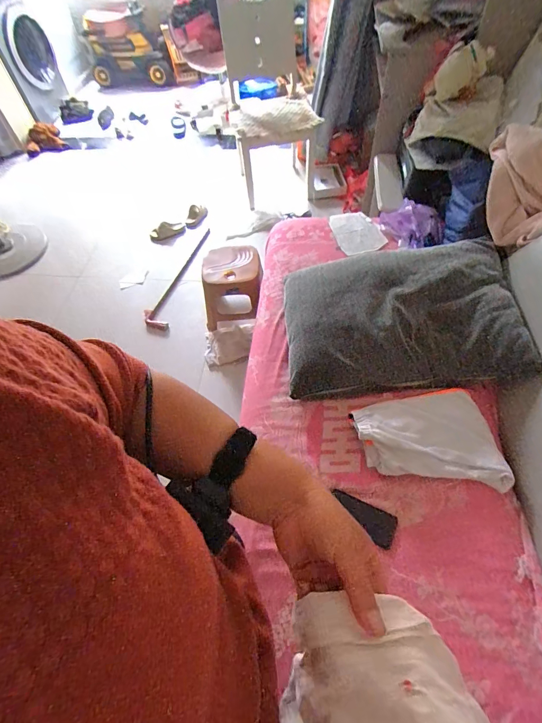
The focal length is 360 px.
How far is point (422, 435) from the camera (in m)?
0.855
